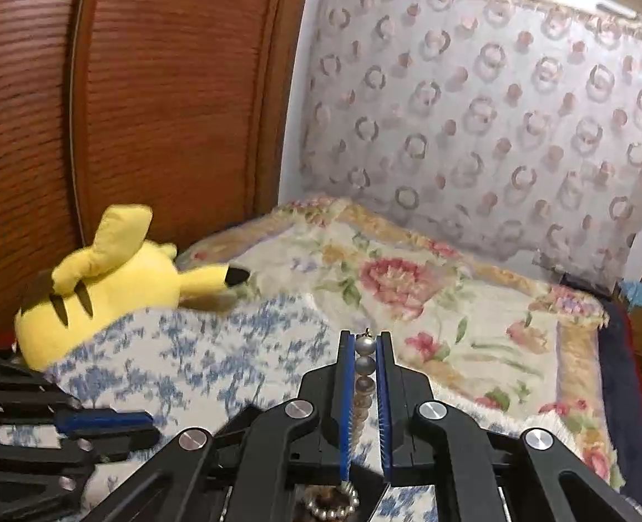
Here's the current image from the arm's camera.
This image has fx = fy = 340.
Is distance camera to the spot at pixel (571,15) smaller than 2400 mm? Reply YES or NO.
YES
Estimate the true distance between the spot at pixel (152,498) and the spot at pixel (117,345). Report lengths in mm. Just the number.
376
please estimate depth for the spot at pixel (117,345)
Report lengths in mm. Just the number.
358
